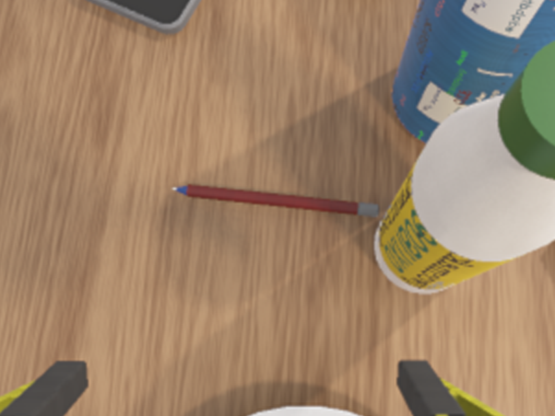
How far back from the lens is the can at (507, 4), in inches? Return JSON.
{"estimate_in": 6}
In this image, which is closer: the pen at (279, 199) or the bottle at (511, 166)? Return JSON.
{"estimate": "bottle"}
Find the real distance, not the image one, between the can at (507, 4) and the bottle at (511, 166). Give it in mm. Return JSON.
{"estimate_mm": 72}
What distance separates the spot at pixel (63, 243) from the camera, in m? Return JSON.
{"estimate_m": 0.26}
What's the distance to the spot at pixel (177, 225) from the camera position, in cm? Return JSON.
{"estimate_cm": 26}
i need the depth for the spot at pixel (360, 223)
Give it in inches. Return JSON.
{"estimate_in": 10}
